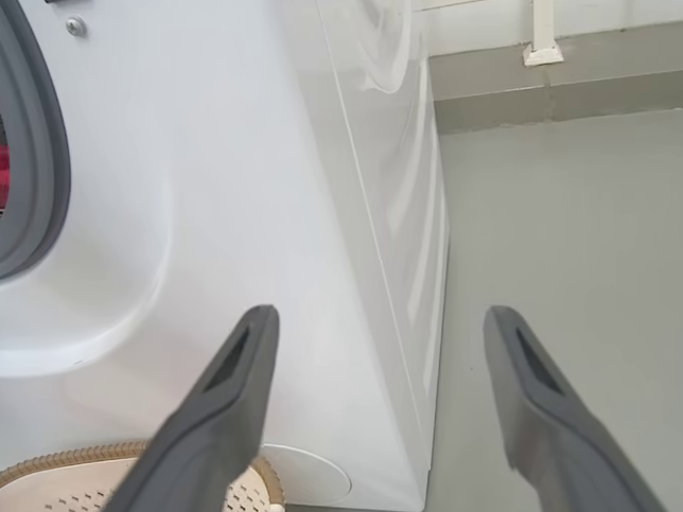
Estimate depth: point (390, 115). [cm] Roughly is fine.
40 centimeters
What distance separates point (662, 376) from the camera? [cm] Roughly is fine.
51 centimeters
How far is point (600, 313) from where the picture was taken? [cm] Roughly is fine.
60 centimeters
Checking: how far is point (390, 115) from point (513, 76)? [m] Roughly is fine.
0.75 meters
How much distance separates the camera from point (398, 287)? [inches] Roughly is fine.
15 inches
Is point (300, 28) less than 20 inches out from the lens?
yes
